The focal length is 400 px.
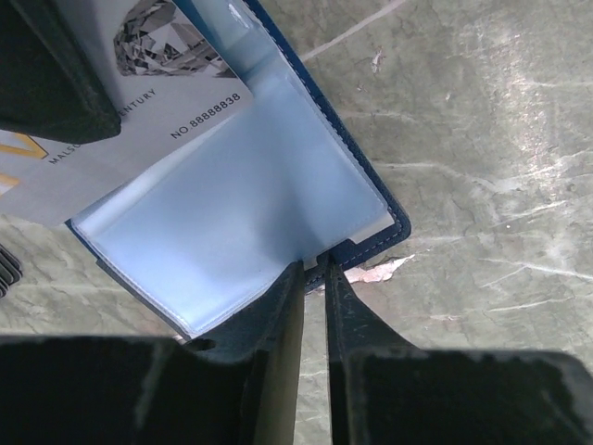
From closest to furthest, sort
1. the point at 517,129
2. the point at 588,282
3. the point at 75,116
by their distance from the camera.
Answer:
the point at 75,116, the point at 517,129, the point at 588,282

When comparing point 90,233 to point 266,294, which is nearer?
point 266,294

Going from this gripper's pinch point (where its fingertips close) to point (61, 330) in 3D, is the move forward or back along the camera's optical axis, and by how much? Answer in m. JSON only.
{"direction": "forward", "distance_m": 0.034}

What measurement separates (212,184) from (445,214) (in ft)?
0.271

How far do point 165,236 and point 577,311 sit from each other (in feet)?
0.540

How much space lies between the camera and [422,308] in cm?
15.8

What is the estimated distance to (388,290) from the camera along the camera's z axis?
0.156 m

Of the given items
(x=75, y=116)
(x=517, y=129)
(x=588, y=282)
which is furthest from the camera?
(x=588, y=282)

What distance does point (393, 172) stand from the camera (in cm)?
13.5

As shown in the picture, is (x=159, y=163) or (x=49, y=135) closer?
(x=49, y=135)

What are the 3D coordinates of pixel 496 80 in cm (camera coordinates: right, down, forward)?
(6.2, -4.4, 11.9)

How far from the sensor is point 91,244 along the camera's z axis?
0.155 metres

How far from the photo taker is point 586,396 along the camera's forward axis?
0.096 ft

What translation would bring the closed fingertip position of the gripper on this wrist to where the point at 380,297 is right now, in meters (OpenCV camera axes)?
(0.026, 0.012, 0.009)

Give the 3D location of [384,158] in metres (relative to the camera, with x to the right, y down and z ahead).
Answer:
(0.030, -0.022, 0.134)

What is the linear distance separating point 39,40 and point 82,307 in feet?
0.403

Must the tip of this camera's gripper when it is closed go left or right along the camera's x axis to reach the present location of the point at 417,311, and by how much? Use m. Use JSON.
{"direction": "right", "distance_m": 0.042}

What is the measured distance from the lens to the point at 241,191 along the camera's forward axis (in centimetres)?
14.1

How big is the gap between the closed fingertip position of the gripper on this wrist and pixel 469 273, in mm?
59

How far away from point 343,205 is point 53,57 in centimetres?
8.9

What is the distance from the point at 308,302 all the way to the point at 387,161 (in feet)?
0.216

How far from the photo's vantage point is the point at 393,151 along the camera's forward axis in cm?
13.2

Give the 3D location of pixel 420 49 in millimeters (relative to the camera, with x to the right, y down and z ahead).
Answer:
(38, -52, 118)

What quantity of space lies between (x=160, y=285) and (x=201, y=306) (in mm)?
18

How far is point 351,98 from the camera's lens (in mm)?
127

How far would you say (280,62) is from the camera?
12.1 centimetres
